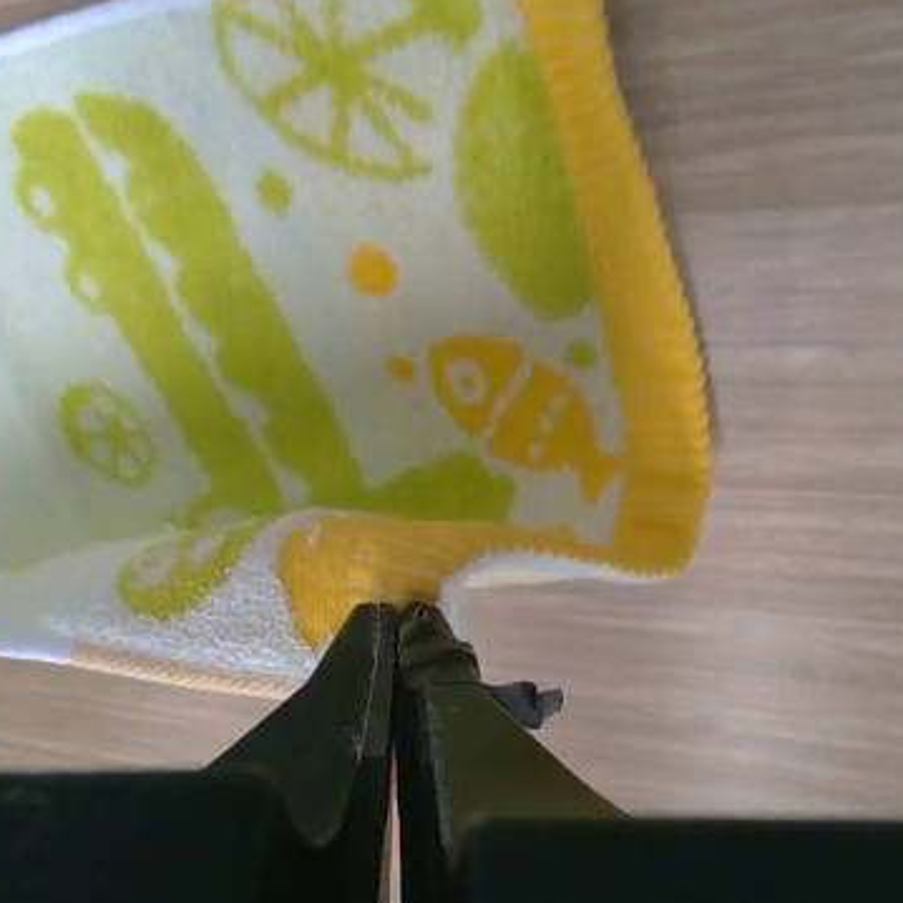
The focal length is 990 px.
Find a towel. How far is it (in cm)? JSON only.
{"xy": [157, 328], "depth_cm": 24.6}
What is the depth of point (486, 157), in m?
0.193
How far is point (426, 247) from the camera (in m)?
0.209
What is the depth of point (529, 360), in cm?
21.6
